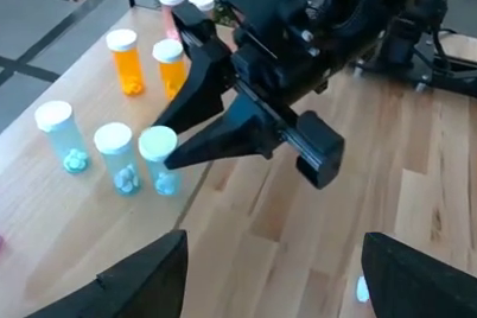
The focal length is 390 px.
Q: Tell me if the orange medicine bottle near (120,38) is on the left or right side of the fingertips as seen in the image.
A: left
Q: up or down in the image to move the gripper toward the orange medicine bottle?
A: up
